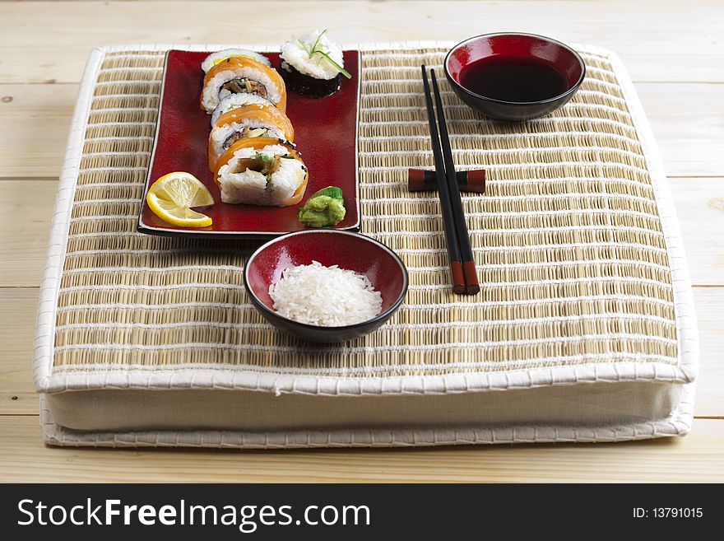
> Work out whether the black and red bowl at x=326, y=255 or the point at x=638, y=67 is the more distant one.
The point at x=638, y=67
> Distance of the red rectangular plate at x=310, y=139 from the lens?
0.929m
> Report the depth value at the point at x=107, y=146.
0.926m
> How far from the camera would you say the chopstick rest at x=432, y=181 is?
0.891m
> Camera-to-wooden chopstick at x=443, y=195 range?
0.873m
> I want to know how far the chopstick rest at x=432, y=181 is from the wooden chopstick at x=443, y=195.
0.023m
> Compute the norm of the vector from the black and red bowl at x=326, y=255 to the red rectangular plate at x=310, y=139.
0.139m
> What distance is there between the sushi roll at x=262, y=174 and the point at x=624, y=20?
0.495m
